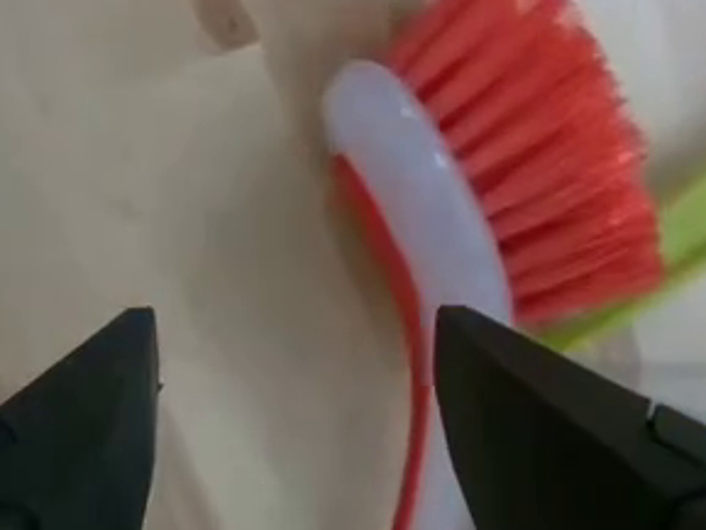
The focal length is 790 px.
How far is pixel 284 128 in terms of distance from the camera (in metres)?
0.155

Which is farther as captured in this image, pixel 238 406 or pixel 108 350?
pixel 238 406

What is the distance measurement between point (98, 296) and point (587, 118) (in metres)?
0.093

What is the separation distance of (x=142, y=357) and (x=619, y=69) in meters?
0.135

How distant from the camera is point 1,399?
0.142 m

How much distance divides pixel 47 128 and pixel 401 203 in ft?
0.216

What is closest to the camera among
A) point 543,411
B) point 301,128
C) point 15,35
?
point 543,411

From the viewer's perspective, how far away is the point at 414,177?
14.1 cm

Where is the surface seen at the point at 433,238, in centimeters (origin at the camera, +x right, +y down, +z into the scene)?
(1.4, -0.5, 14.3)

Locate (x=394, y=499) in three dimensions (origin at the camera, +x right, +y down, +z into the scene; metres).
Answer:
(0.008, 0.049, 0.172)

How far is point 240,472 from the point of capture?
160 mm

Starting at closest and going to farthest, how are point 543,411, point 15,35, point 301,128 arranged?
point 543,411
point 15,35
point 301,128

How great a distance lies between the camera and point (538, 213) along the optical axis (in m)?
0.144

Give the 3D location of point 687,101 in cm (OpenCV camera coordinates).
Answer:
(7.5, -3.7, 18.9)

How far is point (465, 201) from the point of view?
0.464 feet

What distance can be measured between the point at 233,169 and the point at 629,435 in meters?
0.097

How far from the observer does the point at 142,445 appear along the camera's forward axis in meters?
0.091

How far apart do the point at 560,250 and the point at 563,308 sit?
1.2 centimetres

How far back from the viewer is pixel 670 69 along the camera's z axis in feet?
0.611

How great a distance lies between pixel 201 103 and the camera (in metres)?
0.149

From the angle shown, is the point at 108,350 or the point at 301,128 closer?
the point at 108,350

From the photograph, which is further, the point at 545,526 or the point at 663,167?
the point at 663,167
